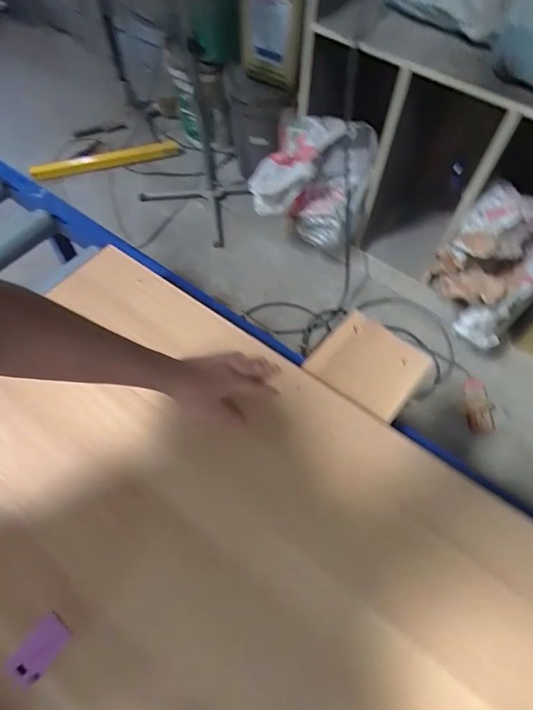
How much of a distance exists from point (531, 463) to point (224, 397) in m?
1.160

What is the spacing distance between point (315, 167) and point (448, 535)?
1.013 m

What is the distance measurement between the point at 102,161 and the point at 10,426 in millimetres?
1719

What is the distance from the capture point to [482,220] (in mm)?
1078

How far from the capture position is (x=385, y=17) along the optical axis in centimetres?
103.6

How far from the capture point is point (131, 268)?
2.406 feet

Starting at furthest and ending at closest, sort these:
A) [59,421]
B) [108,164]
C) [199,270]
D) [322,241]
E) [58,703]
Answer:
[108,164] → [199,270] → [322,241] → [59,421] → [58,703]

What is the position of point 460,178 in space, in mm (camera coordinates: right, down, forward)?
(652, -591, 1457)

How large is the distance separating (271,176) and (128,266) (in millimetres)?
803

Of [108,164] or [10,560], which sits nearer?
[10,560]

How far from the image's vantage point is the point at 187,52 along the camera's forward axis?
4.858 feet

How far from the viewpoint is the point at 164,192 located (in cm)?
180.2

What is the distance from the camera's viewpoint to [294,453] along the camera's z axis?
57.2 cm

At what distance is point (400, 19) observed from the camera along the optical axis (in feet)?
3.485

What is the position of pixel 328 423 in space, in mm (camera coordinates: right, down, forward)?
(83, 92, 582)

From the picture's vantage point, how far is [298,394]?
60.8cm

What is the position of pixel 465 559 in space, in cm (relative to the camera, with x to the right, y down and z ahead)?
(23.3, 23.9, 50.8)

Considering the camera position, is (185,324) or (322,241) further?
(322,241)

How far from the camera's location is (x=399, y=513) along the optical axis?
53.5cm

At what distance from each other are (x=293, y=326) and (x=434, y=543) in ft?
3.361

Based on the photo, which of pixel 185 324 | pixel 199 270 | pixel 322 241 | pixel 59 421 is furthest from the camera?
pixel 199 270

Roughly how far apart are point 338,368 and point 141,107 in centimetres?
195.6
